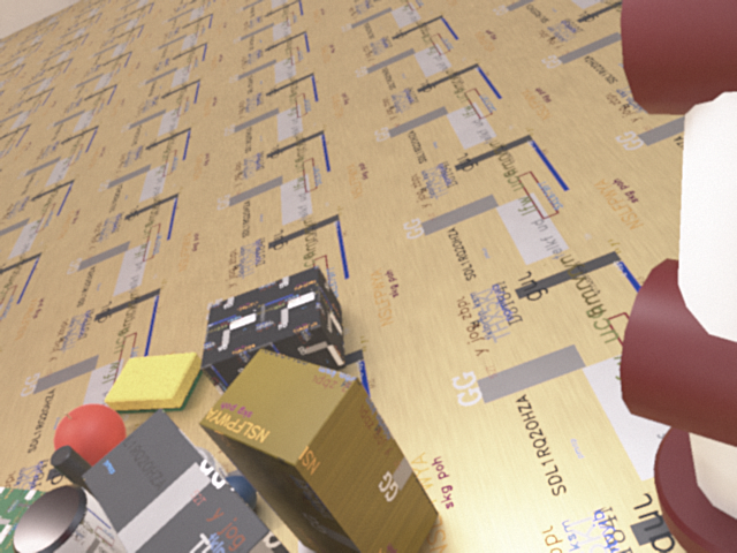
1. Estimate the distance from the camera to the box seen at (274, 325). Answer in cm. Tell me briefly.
Close to 72 centimeters.
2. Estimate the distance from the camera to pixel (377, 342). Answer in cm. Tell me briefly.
Close to 74 centimeters.
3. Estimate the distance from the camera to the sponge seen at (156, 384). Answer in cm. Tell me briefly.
Close to 79 centimeters.
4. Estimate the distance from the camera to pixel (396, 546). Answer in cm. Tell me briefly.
Close to 52 centimeters.
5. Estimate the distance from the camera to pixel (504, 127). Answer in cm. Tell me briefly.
Close to 97 centimeters.
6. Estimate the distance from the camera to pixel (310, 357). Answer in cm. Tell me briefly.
Close to 72 centimeters.
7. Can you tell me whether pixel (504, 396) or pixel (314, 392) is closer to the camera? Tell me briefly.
Looks like pixel (314, 392).
